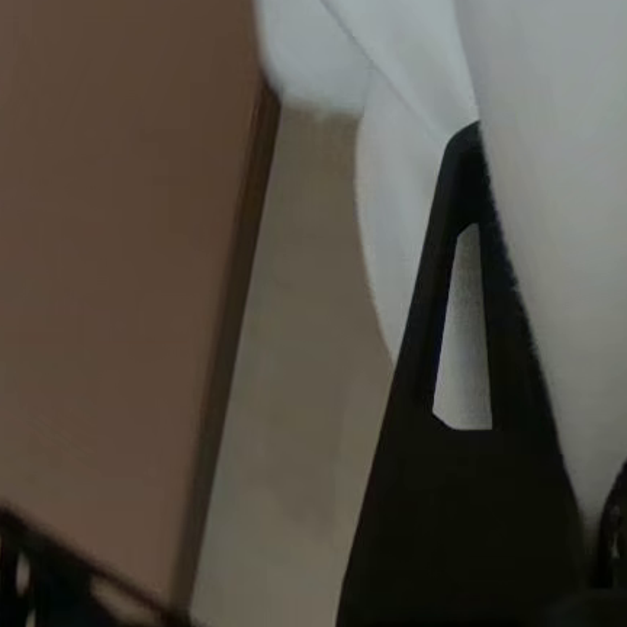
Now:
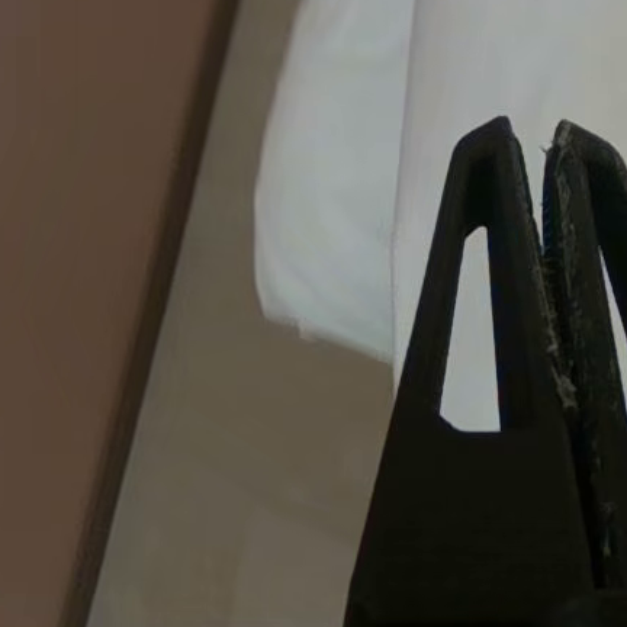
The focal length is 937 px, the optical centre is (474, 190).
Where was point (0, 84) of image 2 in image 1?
out of view
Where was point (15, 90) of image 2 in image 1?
out of view
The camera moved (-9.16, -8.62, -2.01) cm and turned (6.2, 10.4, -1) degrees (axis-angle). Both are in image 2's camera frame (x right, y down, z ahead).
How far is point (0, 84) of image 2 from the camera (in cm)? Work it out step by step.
In image 1: out of view, so can't triangulate
Depth by eye ≈ 110.6 cm
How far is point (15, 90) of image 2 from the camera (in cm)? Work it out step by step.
In image 1: out of view, so can't triangulate
Depth by eye ≈ 112.4 cm
